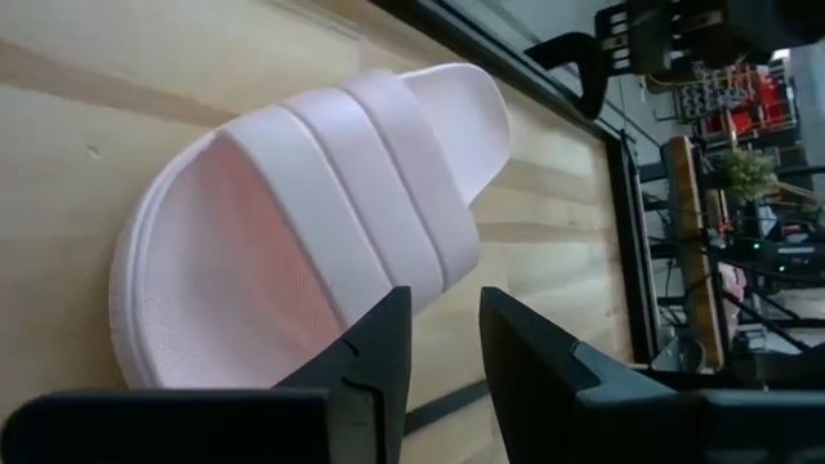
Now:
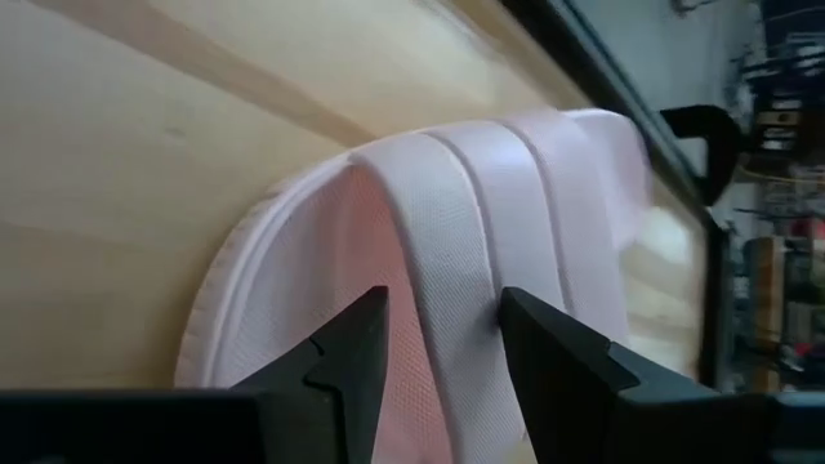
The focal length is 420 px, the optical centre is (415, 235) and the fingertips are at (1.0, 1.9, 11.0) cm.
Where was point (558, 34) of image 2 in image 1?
[410, 8]
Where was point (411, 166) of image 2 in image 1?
[267, 135]
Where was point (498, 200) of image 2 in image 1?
[344, 155]
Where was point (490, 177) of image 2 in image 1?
[333, 137]
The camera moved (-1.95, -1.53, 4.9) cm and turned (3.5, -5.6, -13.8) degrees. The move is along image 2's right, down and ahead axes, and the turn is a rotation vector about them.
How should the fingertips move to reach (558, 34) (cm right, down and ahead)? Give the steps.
Same point in image 1: (410, 8)
Lens distortion: small
Without the rotation = (410, 8) rotated by (-3.5, 5.6, 13.8) degrees = (501, 48)
Parallax in x = 501 - 558 = -57 px
Pixels from centre = 501 - 415 = 86 px
Depth = (focal length * move right - pixels from centre * move ahead) / parallax = (420 * (-1.95) - 86 * 4.9) / (-57) = (-819 - 421.4) / (-57) = -1240.4 / (-57) = 21.8 cm
Right of the camera: about 7.5 cm
Down from the camera: about -10.6 cm
Offset = (right, down, depth) - fingertips = (7.5, -10.6, 21.8) - (1.0, 1.9, 11.0) = (6.5, -12.5, 10.8) cm
Between the fingers? no
